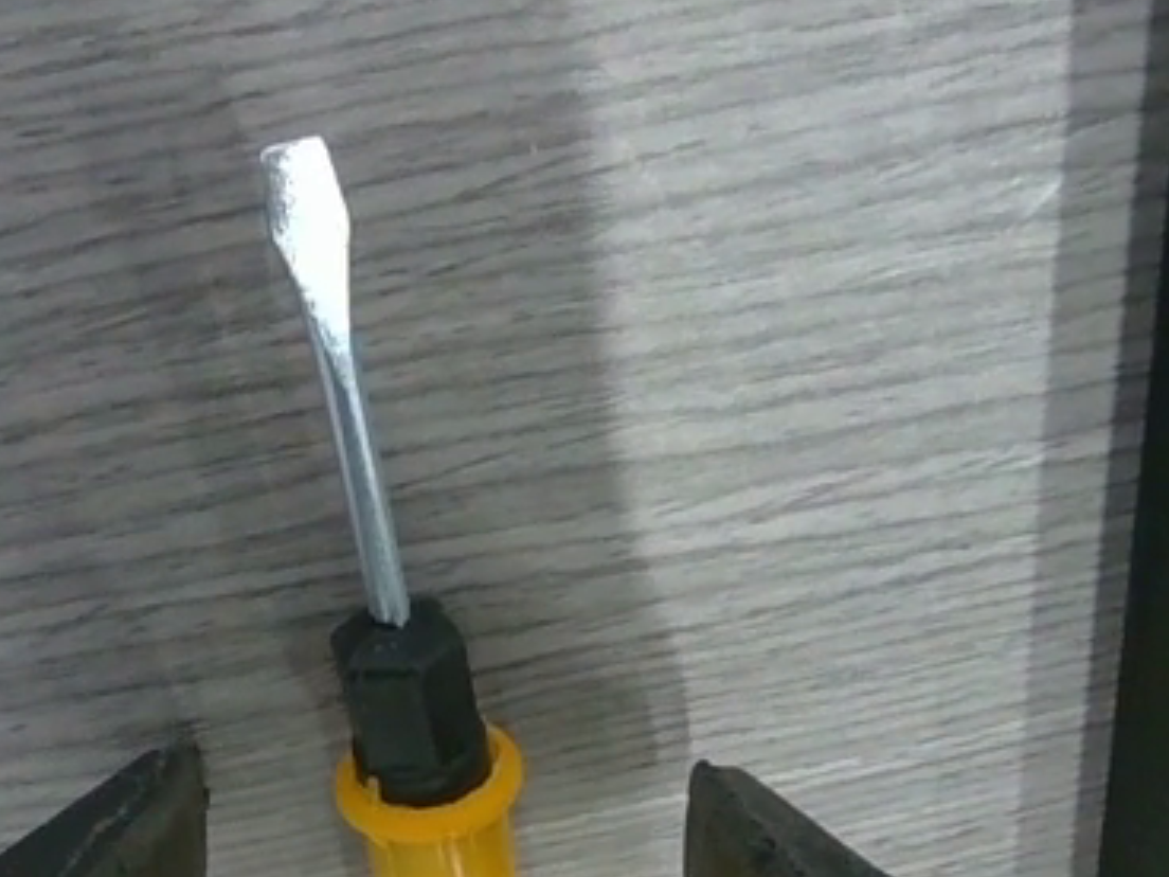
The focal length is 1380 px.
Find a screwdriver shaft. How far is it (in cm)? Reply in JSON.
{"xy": [309, 214], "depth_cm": 12.0}
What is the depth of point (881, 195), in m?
0.129
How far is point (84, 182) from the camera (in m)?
0.119
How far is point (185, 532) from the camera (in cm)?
13.6
